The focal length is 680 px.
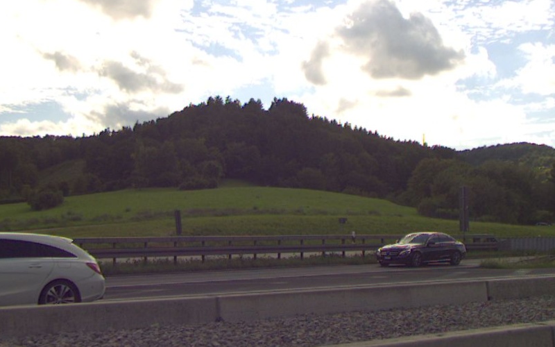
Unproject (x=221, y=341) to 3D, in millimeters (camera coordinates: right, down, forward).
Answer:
(-372, 1050, 4401)

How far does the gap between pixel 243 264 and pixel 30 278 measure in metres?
16.3

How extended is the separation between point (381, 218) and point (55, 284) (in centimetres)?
5483

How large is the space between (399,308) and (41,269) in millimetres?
6800

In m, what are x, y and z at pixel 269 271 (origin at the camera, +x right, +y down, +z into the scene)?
(-0.31, 3.10, 22.39)

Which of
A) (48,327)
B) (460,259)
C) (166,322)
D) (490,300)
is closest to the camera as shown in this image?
(48,327)

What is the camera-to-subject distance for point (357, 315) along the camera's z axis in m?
5.86

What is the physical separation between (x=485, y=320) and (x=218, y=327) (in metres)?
2.17

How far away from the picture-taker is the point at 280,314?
582 cm

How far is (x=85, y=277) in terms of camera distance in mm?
11369

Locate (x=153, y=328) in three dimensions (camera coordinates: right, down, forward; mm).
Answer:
(-903, 1080, 4843)

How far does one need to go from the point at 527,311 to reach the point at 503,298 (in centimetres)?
68

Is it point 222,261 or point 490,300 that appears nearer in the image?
point 490,300

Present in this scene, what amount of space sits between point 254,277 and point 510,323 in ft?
47.7

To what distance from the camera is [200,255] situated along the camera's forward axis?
89.1 ft

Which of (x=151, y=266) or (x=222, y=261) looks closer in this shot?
(x=151, y=266)

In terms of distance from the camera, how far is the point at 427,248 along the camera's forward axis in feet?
99.2

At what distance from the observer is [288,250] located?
3193cm

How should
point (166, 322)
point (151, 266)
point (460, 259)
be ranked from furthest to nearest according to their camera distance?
point (460, 259) → point (151, 266) → point (166, 322)

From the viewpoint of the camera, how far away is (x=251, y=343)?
445 centimetres

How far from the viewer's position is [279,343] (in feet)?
14.6

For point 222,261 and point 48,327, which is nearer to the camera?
point 48,327

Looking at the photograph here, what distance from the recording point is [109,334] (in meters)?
4.60
